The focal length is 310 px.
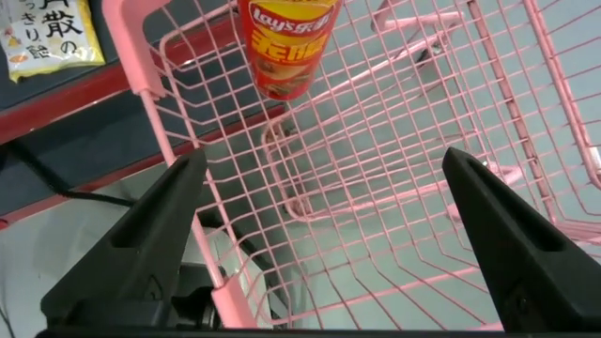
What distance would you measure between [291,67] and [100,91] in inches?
14.77

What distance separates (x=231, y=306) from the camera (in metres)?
0.216

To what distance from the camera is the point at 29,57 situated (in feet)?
1.358

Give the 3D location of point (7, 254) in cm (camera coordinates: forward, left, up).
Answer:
(92.6, 89.5, -24.4)

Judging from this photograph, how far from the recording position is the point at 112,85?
453 millimetres

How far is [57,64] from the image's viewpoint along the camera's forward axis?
42.1cm

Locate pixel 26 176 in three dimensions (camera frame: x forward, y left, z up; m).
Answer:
(0.853, 0.774, -0.005)

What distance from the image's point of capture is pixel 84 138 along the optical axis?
0.831 metres

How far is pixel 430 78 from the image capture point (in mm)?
916

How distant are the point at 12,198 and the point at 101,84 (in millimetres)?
695

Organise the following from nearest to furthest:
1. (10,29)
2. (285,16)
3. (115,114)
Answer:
1. (285,16)
2. (10,29)
3. (115,114)

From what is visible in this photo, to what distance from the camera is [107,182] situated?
34.57 inches

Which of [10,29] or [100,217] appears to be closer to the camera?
[10,29]

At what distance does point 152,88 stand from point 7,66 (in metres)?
0.397

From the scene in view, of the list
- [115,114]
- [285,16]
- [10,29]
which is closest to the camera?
[285,16]

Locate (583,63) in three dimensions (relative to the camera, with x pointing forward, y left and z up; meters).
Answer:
(0.926, -0.848, 0.336)

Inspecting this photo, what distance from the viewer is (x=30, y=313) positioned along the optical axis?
3.163 feet

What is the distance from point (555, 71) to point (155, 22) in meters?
0.517

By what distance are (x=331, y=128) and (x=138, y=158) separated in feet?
1.787

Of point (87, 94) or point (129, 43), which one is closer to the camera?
point (129, 43)

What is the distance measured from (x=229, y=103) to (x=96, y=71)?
1.230 feet

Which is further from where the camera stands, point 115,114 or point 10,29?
point 115,114

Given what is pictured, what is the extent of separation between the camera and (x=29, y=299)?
37.74 inches
